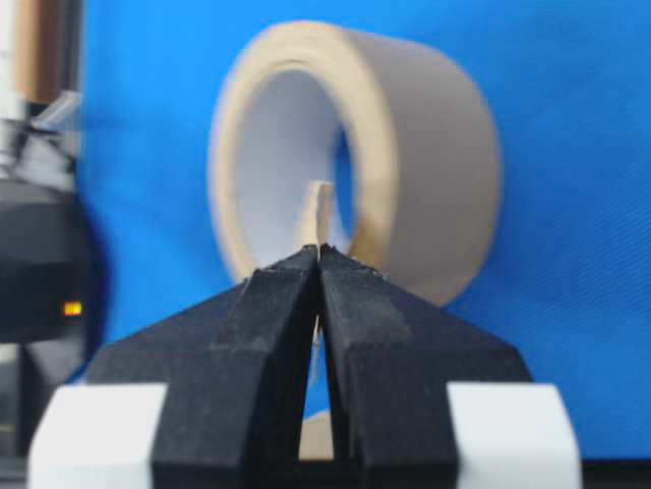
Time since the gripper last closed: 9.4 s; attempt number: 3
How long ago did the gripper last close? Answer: The gripper last closed 9.4 s ago.
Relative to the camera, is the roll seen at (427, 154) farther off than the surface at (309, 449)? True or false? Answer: false
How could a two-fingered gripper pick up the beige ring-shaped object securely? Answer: Put one finger inside the hole and the other outside, then pinch the wall of the ring.
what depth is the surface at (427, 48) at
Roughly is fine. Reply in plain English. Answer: 22 cm, roughly.
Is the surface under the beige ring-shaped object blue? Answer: Yes, it's blue.
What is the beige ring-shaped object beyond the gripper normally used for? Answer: It is normally used for sticking, sealing or masking things.
